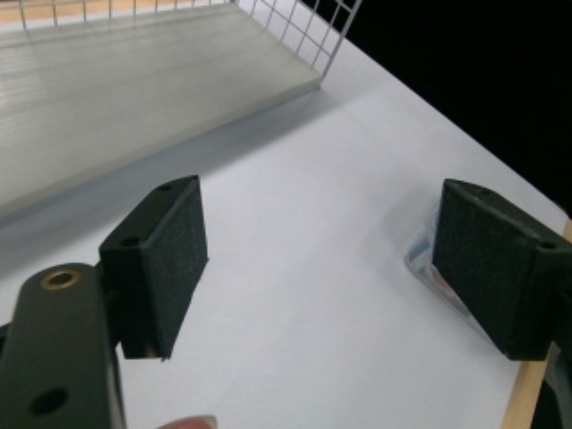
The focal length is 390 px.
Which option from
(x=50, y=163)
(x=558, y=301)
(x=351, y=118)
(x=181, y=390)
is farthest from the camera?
(x=351, y=118)

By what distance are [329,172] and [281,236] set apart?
0.098 m

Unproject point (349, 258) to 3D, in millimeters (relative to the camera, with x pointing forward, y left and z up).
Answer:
(311, -51, -35)

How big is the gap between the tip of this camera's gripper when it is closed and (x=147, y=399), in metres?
0.161

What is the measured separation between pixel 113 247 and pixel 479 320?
0.082 meters

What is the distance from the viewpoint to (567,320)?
71 mm

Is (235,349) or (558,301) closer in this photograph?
(558,301)

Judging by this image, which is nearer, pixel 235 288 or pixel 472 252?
pixel 472 252

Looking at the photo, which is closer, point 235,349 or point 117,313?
point 117,313

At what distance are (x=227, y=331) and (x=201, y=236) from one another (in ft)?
0.487

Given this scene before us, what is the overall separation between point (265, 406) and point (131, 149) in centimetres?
19.7

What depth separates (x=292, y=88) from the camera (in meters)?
0.402

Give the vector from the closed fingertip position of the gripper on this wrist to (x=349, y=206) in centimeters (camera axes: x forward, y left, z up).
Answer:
(24.0, -5.0, 0.3)

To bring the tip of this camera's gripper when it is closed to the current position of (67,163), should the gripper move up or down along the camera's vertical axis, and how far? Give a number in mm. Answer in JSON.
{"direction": "up", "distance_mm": 29}

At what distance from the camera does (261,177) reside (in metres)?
0.331

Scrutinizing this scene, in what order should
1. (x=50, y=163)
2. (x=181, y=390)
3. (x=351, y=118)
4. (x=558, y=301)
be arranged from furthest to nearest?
1. (x=351, y=118)
2. (x=50, y=163)
3. (x=181, y=390)
4. (x=558, y=301)

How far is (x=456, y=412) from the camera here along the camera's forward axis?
26.1 centimetres

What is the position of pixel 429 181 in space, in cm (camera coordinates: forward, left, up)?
(41.4, -15.5, 3.6)

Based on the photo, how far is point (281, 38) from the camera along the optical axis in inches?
18.88

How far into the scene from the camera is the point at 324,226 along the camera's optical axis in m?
0.322

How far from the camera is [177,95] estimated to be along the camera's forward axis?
1.097 feet

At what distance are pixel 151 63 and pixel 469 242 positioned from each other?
1.098 feet

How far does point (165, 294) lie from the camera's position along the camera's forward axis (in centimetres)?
8.2

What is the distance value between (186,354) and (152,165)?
14.6 centimetres

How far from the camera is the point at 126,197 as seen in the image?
0.894 feet

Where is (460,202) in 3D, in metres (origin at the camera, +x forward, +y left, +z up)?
(0.097, -0.044, 0.003)

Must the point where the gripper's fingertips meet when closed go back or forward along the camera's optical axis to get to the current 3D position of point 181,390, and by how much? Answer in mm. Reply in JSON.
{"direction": "forward", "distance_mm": 104}
